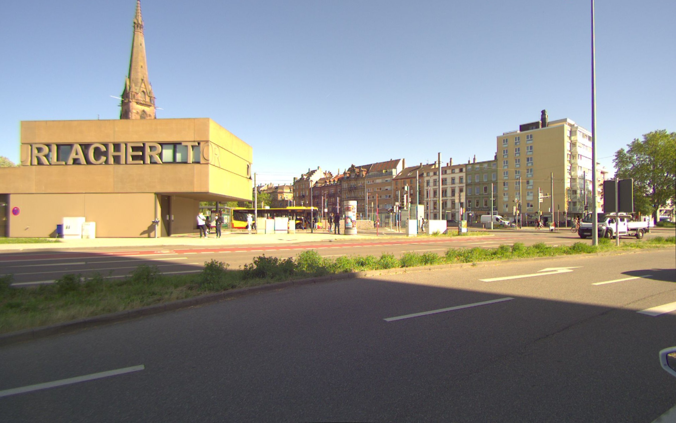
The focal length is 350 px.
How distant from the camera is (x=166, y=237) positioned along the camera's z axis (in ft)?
68.2

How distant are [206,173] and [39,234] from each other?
9.15 m

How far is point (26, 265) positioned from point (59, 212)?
54.5 feet

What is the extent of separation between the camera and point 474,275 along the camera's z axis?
8.37 meters

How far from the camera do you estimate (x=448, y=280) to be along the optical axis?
25.5 feet

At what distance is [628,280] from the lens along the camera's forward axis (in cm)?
818

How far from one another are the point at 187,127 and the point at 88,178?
7372 millimetres

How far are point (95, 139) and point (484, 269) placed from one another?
24864mm

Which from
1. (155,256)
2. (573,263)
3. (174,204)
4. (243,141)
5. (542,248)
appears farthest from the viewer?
(243,141)

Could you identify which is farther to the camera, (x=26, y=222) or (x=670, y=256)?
(x=26, y=222)

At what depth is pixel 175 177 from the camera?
22.6 m

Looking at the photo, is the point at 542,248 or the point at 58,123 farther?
the point at 58,123

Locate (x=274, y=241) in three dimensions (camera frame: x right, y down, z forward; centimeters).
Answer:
(-381, 152, 1999)

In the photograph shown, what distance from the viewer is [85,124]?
901 inches

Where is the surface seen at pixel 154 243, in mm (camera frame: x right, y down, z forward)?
(-9602, 1437, 17847)

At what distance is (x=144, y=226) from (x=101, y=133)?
6.56 metres

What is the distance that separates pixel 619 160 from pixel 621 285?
92930 millimetres

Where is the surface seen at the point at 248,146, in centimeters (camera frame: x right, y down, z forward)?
(-821, -579, 3084)

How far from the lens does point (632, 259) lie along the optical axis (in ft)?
38.7

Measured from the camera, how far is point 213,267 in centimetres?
804

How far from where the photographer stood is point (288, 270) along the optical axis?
27.1ft

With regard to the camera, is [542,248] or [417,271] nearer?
[417,271]

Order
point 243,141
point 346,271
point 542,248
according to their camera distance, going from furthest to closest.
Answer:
point 243,141 > point 542,248 > point 346,271
